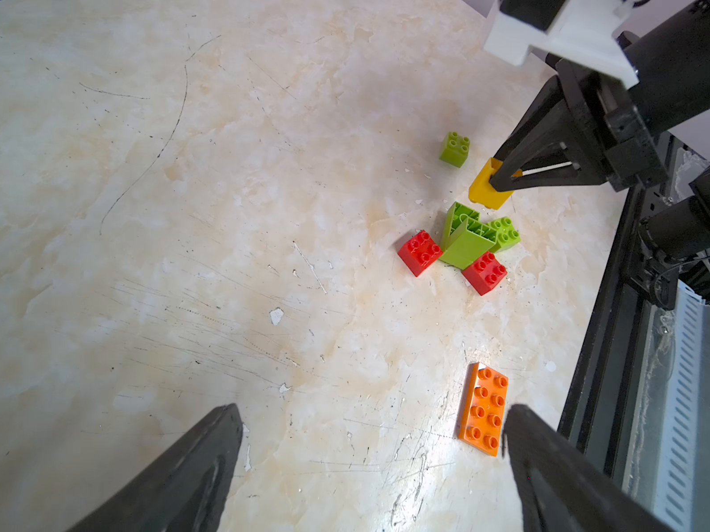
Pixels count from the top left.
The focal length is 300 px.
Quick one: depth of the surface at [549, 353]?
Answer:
Its depth is about 12.0 in.
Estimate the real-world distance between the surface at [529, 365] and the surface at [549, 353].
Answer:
The distance is about 1.2 in.
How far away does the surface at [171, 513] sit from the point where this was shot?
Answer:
The camera is 2.8 in from the surface at [171, 513].
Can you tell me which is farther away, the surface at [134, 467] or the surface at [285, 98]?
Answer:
Probably the surface at [285, 98].
